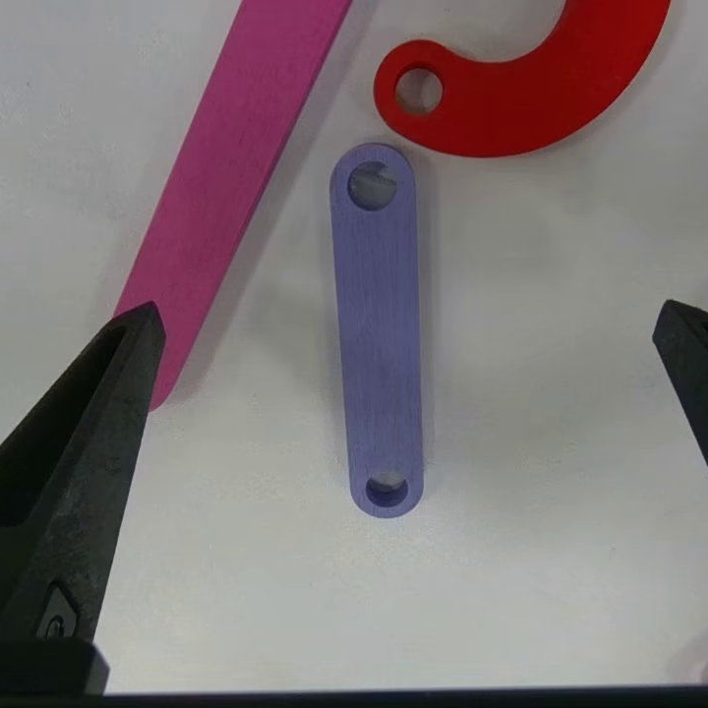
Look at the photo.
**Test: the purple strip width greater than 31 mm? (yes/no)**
no

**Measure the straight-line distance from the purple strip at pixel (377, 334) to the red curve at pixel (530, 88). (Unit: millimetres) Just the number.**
60

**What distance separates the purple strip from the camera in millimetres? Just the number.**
143

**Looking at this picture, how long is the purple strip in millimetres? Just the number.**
88

